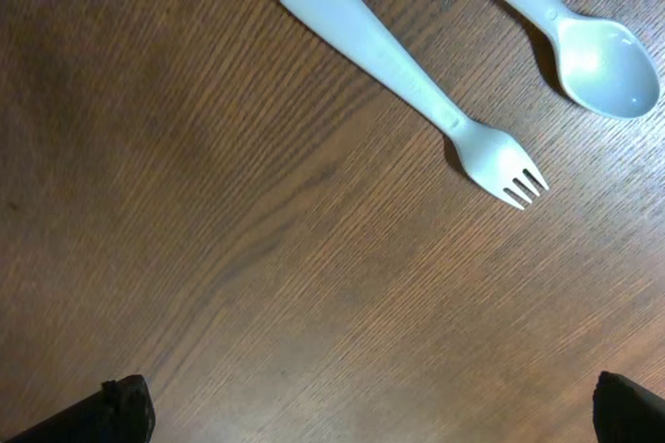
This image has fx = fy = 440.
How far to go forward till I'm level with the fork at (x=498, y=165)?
About 12.8 cm.

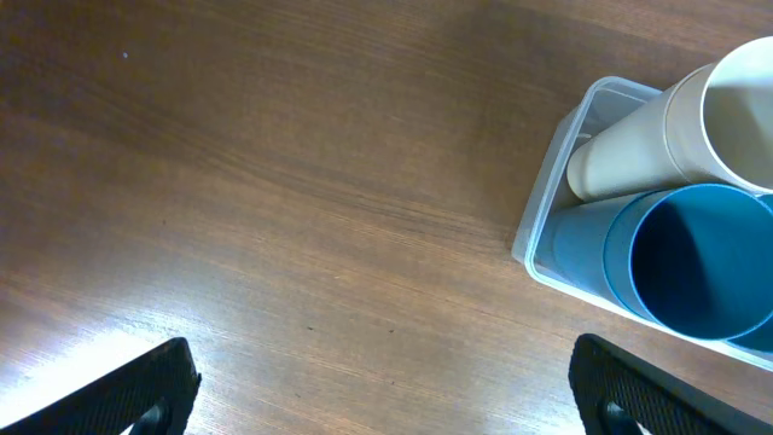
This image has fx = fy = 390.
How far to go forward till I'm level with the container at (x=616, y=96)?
About 27.3 cm.

